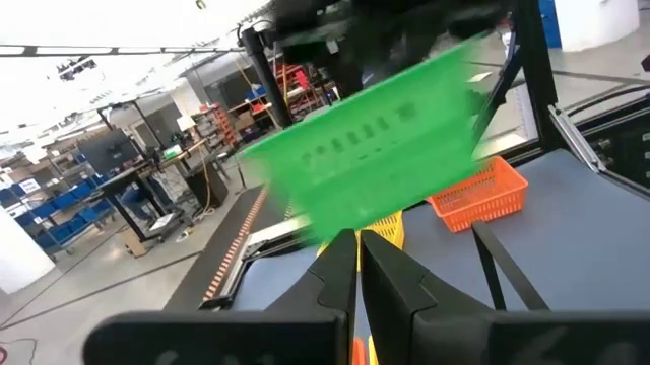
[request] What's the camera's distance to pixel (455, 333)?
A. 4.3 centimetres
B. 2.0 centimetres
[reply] A.
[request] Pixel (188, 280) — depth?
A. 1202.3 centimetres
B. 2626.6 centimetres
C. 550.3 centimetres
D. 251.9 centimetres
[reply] D.
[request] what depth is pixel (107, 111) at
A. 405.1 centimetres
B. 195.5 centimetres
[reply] A.
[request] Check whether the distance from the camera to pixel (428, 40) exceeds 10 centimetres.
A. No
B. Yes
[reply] B.
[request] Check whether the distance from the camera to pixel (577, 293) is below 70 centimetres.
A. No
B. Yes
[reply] B.
